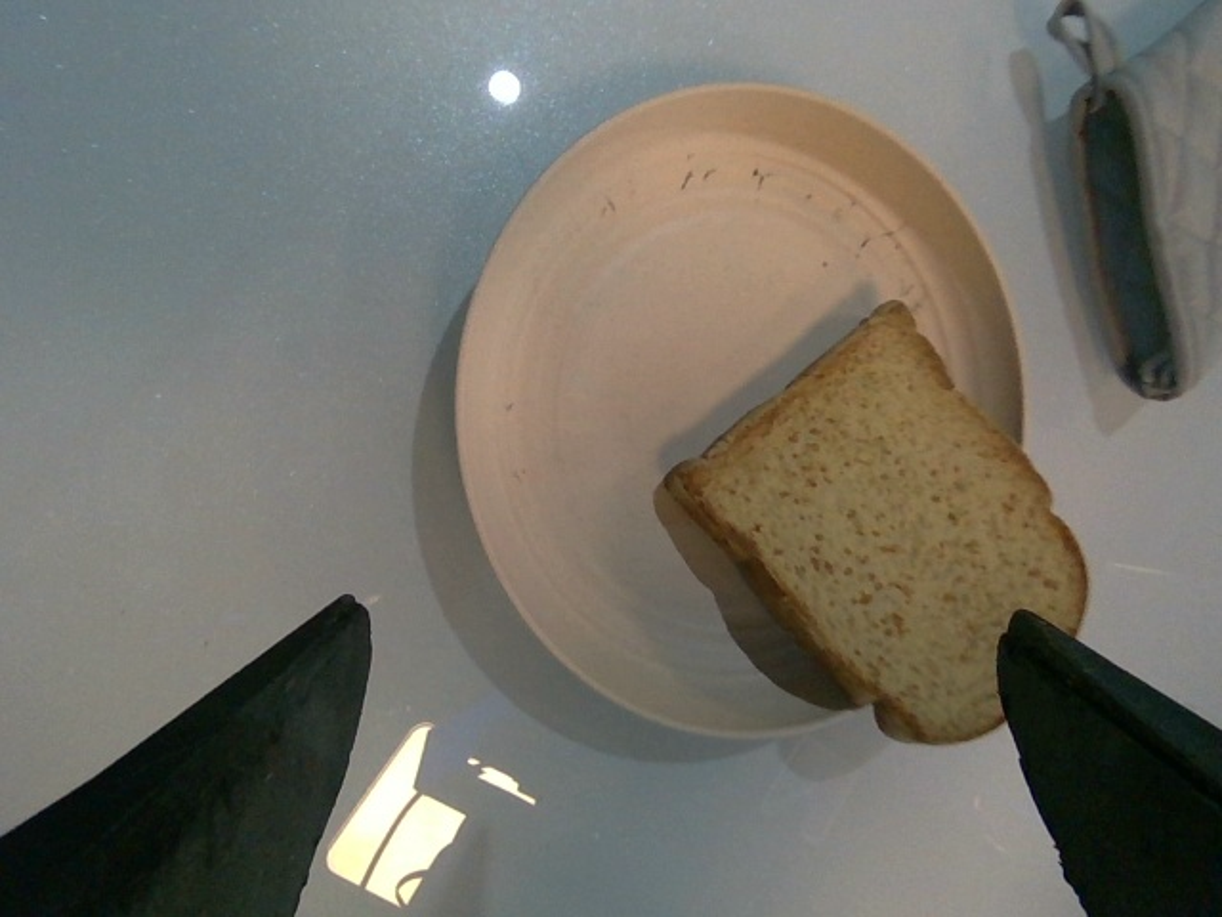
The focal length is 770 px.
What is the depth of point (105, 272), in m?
0.224
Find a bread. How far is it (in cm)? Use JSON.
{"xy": [888, 524], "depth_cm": 26.2}
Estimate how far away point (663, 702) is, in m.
0.248
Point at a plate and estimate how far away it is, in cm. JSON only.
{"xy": [715, 234], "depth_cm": 28.1}
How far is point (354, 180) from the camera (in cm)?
24.4
